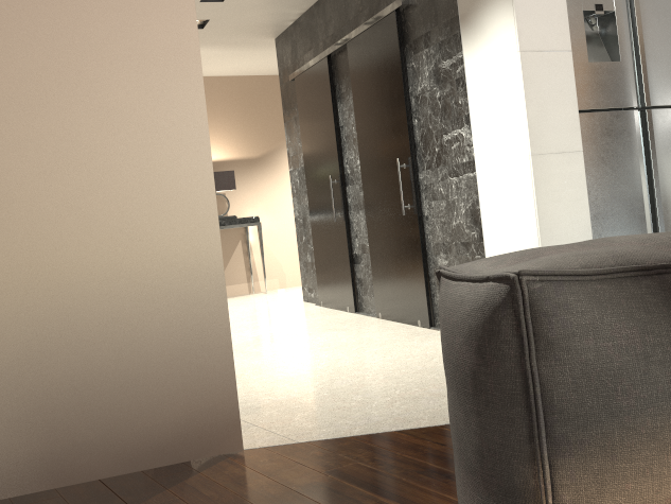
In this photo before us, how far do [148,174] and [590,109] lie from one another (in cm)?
242

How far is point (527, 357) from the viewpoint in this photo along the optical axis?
108 cm

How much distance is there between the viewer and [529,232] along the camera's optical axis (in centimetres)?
454

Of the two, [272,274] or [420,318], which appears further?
[272,274]

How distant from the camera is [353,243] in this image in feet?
23.9

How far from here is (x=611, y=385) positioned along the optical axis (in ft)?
3.44

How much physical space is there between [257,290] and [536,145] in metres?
6.82

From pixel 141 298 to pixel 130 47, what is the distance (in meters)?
0.84

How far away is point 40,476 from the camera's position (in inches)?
124

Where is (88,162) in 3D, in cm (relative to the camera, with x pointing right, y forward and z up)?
(-80, 318, 30)

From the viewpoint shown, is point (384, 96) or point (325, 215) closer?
point (384, 96)

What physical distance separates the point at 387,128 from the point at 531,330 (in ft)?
16.9

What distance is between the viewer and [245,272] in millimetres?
10881

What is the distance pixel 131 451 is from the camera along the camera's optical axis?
3226 mm

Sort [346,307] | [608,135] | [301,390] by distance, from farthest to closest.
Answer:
1. [346,307]
2. [608,135]
3. [301,390]

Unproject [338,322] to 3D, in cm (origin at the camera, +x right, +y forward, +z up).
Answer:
(3, 688, -51)

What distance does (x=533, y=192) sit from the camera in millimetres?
4444

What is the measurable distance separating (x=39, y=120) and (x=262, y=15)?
4947 millimetres

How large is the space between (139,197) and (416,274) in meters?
2.99

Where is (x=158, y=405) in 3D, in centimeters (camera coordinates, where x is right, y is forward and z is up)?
(-58, 325, -51)

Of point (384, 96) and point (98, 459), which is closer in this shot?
point (98, 459)

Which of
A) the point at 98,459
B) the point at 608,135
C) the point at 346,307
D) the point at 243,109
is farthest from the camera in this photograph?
the point at 243,109

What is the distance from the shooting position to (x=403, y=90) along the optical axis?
19.0 feet
